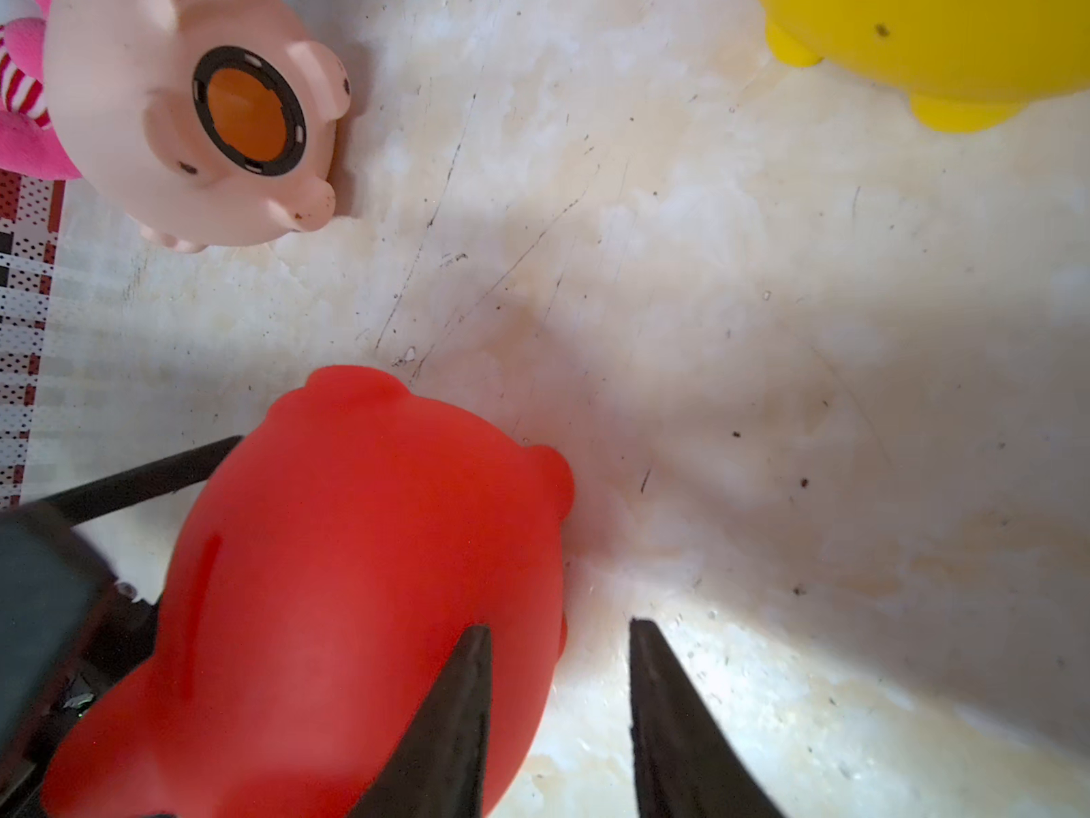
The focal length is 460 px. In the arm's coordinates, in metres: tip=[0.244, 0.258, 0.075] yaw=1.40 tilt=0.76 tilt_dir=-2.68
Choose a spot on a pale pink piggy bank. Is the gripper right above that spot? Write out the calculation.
Pale pink piggy bank: at (197, 97)
Where the gripper would land: (655, 588)
Error right in the picture ≈ -0.153 m
Error up in the picture ≈ 0.168 m
Picture right, in the arm's axes = (cos(yaw), sin(yaw)) = (cos(1.40), sin(1.40)) = (0.170, 0.985)
Picture up, in the arm's axes = (-sin(yaw), cos(yaw)) = (-0.985, 0.170)
Move = error right × picture right + error up × picture up = -0.153 × (0.170, 0.985) + 0.168 × (-0.985, 0.170) = (-0.191, -0.122) m
New position = tip + move = (0.244, 0.258) + (-0.191, -0.122) = (0.053, 0.136) m
Length of the move = √((-0.191)² + (-0.122)²) = 0.227 m
Lined up (within 0.02 m)? 0.227 ≥ 0.02, so no
